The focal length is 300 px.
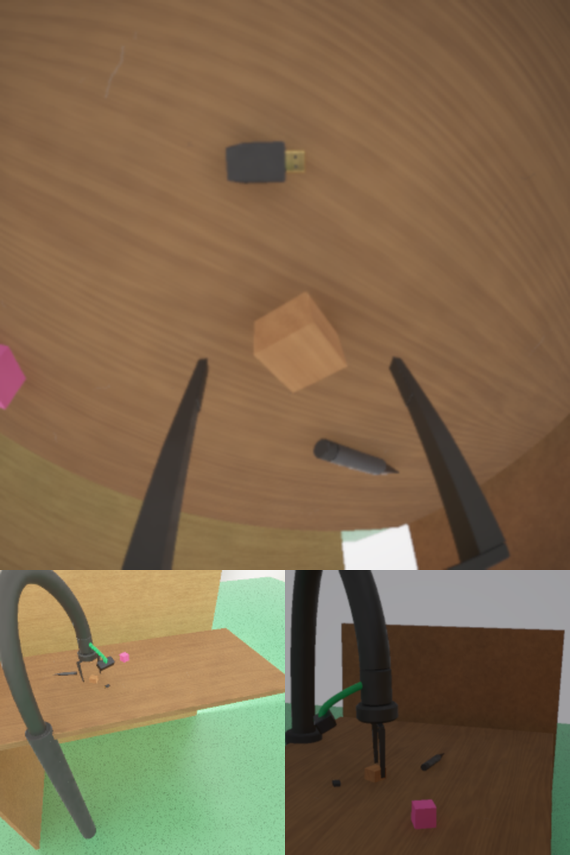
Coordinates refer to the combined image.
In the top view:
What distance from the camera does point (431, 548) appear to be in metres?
0.358

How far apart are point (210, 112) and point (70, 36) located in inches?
2.86

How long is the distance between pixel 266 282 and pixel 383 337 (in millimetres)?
69

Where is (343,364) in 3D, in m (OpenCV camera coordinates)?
(0.026, 0.034, 0.123)

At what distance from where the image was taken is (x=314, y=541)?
48.2cm

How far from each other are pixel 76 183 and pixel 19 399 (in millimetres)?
211

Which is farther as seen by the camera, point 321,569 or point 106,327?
point 321,569

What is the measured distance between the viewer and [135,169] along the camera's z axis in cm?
9.8

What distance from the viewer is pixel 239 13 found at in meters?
0.073

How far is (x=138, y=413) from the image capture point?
0.561 ft

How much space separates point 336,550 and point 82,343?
706mm

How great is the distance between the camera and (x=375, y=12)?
0.242ft

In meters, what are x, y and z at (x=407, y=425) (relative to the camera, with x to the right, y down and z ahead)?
(0.094, 0.105, 0.195)

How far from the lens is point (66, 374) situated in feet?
0.498

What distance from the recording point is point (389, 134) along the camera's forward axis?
0.099 meters

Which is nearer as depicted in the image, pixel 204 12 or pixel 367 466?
pixel 204 12

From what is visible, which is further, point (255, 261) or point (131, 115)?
point (255, 261)

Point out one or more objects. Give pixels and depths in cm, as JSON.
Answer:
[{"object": "block", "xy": [298, 343], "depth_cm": 11.6}, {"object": "plug", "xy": [261, 162], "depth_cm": 9.5}, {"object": "marker", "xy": [350, 457], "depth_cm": 18.9}]
